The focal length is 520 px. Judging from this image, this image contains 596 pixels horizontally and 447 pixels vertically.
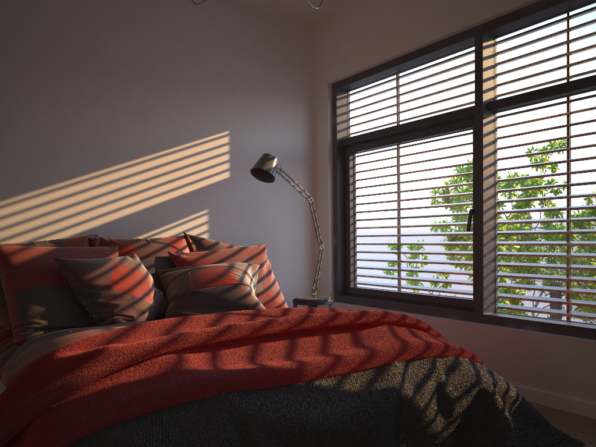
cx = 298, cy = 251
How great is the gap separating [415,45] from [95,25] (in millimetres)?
2269

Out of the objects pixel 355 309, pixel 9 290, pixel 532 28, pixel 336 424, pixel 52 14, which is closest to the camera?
pixel 336 424

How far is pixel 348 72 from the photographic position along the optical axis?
14.1 ft

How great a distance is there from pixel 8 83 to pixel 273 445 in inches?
116

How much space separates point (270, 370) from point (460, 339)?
2.01 meters

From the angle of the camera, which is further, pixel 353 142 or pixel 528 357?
pixel 353 142

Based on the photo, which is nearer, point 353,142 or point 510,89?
point 510,89

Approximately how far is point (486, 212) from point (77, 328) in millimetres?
2565

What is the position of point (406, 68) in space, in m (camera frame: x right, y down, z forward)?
(0.84, -1.42, 4.01)

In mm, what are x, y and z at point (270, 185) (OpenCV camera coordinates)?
(-233, -573, 4445)

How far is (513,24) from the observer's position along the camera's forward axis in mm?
3189

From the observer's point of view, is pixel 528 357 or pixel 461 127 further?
pixel 461 127

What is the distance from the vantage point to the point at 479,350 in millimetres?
3339

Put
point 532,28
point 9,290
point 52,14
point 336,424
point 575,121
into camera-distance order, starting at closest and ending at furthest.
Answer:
1. point 336,424
2. point 9,290
3. point 575,121
4. point 532,28
5. point 52,14

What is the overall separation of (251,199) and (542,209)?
2235 millimetres

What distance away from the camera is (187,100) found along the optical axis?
13.1 ft

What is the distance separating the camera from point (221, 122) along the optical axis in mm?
4163

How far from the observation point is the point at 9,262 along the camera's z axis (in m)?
2.79

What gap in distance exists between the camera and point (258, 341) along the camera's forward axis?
2.12 meters

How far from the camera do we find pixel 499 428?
222 centimetres

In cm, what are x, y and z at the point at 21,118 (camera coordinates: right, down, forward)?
(-179, -86, 333)

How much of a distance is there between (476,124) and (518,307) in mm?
1216

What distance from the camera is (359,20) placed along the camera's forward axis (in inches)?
165
